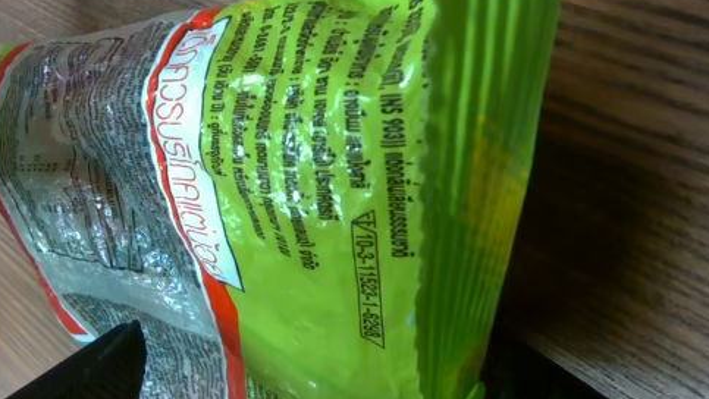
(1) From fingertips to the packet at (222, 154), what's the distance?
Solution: Straight-line range from the fingertips to the packet at (222, 154): 4.6 centimeters.
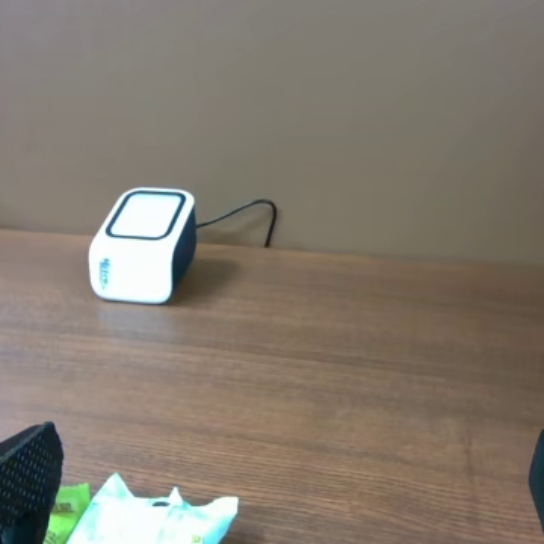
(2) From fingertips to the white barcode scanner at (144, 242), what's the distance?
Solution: Straight-line range from the fingertips to the white barcode scanner at (144, 242): 42.9 centimeters.
